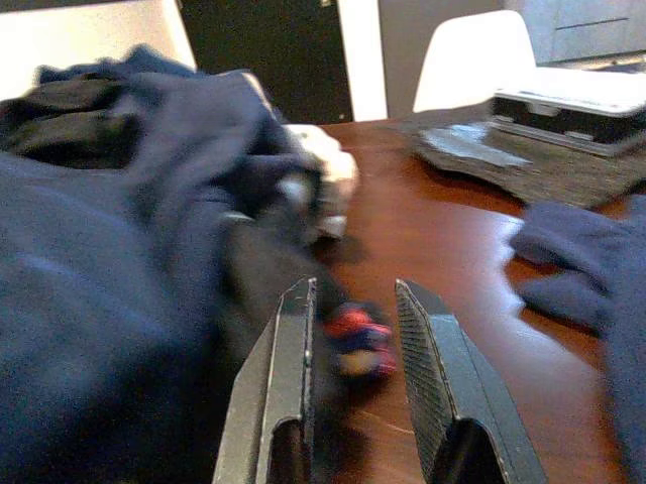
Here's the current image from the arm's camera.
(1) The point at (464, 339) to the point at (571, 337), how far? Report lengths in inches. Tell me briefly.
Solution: distance from the point at (464, 339) to the point at (571, 337) is roughly 7 in
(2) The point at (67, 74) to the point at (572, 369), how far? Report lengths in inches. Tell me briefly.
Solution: distance from the point at (67, 74) to the point at (572, 369) is roughly 14 in
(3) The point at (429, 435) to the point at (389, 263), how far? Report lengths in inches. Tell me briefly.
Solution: distance from the point at (429, 435) to the point at (389, 263) is roughly 9 in
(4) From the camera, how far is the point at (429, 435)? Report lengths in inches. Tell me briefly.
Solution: The estimated depth of the point at (429, 435) from the camera is 3 in.
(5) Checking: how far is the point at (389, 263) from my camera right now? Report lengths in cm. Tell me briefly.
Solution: From where the picture was taken, the point at (389, 263) is about 31 cm away.
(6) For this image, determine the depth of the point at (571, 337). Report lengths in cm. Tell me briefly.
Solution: The camera sees the point at (571, 337) at a depth of 22 cm.
